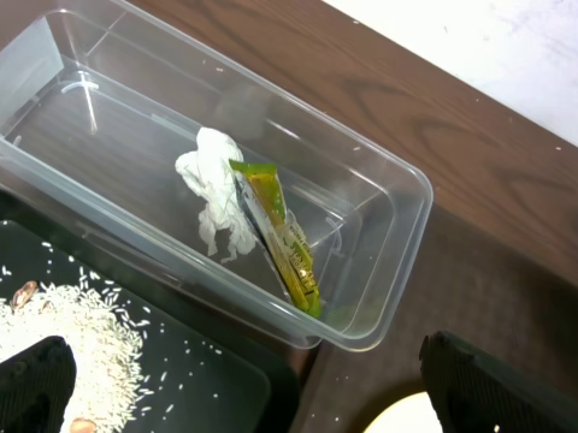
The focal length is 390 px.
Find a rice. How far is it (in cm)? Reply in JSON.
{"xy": [5, 331], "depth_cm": 27.5}
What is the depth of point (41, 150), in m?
0.33
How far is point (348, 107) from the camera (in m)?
0.42
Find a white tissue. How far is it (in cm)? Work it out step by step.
Position in the image: (202, 168)
Edge pixels: (198, 133), (241, 253)
Apparent size = sqrt((241 - 198)^2 + (253 - 133)^2) = 127 px
Real size ≈ 10.3 cm
Distance from the camera = focal length * real size / apparent size = 390 * 10.3 / 127 = 31.6 cm
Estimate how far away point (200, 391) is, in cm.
28.7
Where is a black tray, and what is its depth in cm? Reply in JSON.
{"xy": [246, 374], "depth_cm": 29.7}
